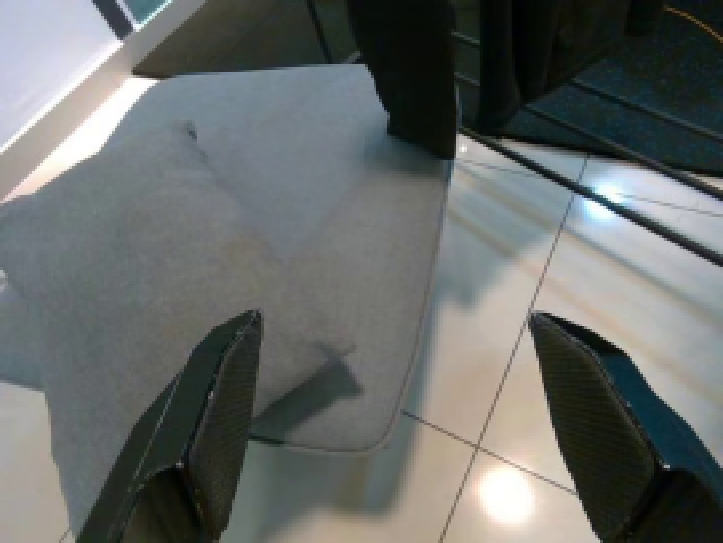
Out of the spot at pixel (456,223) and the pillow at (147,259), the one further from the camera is the spot at pixel (456,223).
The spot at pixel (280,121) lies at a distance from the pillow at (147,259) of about 0.336 metres.
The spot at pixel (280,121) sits 0.659 metres from the camera.
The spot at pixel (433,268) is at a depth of 0.504 metres.
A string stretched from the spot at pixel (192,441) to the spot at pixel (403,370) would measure 0.383 metres.
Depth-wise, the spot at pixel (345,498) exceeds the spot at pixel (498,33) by 0.294 metres.
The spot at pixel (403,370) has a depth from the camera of 0.439 metres.
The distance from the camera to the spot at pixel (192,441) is 0.069 metres.
